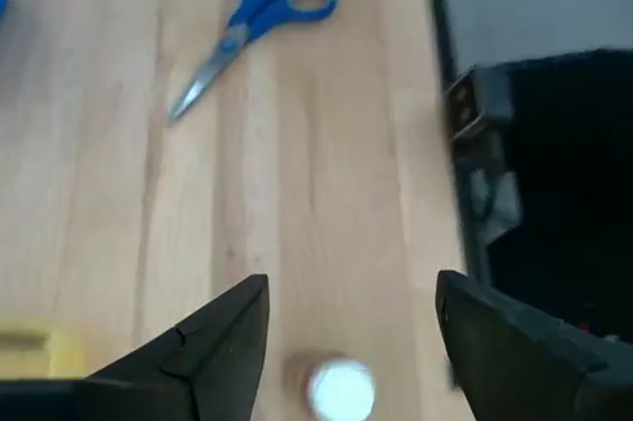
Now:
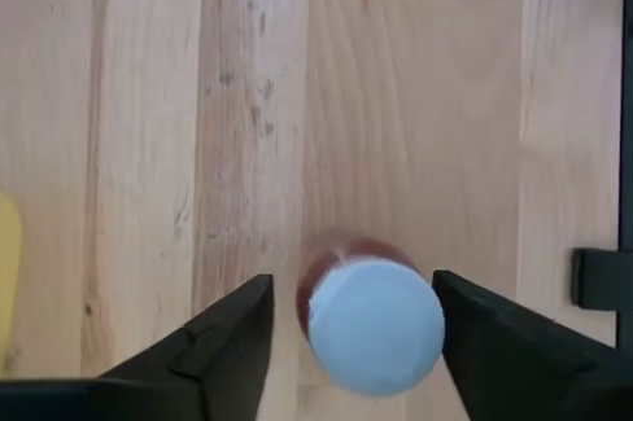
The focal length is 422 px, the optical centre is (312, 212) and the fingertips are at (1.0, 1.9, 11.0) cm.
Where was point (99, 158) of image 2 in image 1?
[142, 313]
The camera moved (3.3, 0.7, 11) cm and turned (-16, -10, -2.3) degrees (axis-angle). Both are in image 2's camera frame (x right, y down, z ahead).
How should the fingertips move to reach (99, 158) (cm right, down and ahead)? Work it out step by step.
Match in image 1: (142, 313)
Lens distortion: small
Without the rotation = (142, 313) rotated by (16, 10, 2.3) degrees = (225, 186)
Parallax in x = 225 - 99 = 126 px
Pixels from centre = 225 - 312 = -87 px
Depth = (focal length * move right - pixels from centre * move ahead) / parallax = (422 * 3.3 - (-87) * 11) / 126 = (1392.6 - (-957)) / 126 = 2349.6 / 126 = 18.6 cm
Right of the camera = (x - centre x) * depth / focal length = (99 - 312) * 18.6 / 422 = -9.4 cm
Down from the camera = (y - centre y) * depth / focal length = (158 - 212) * 18.6 / 422 = -2.4 cm
From the fingertips = (right, down, depth) - fingertips = (-9.4, -2.4, 18.6) - (1.0, 1.9, 11.0) = (-10.4, -4.3, 7.6) cm
Between the fingers? no
